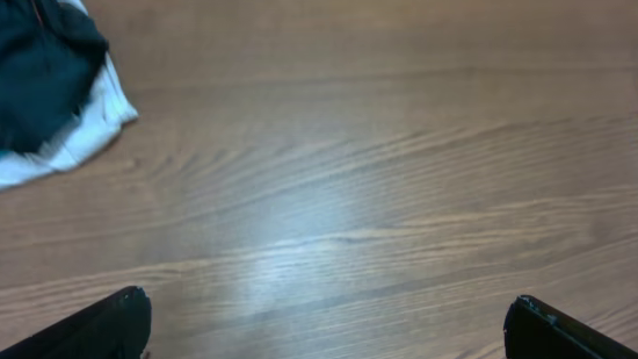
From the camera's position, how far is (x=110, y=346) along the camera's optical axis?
81mm

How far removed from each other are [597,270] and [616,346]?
571mm

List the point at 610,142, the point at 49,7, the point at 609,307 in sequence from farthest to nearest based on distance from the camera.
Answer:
the point at 610,142 → the point at 609,307 → the point at 49,7

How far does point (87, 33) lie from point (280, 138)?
22.9 centimetres

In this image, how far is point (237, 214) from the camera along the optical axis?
1.449ft

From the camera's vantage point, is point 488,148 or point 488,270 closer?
point 488,270

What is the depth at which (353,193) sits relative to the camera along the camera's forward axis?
47.6 centimetres

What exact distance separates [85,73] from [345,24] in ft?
1.131

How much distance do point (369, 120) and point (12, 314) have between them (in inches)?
17.51

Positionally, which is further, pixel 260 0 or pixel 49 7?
pixel 260 0

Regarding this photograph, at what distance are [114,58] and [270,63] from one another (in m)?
0.192

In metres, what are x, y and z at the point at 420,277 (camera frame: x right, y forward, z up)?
(0.126, 0.462, -0.120)

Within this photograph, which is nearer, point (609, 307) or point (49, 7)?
point (49, 7)

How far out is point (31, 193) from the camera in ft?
1.333

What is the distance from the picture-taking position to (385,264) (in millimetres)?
459

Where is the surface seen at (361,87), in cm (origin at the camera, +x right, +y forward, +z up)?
(6.0, 52.3, 12.8)

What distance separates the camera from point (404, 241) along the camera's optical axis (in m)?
0.472

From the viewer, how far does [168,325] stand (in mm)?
395

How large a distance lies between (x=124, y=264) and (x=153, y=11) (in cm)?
32.4

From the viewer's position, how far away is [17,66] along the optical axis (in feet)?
1.116

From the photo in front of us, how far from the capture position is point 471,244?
0.488m

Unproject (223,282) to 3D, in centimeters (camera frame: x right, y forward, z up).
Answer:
(-10.5, 41.8, -11.3)

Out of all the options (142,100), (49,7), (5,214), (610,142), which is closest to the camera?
(49,7)
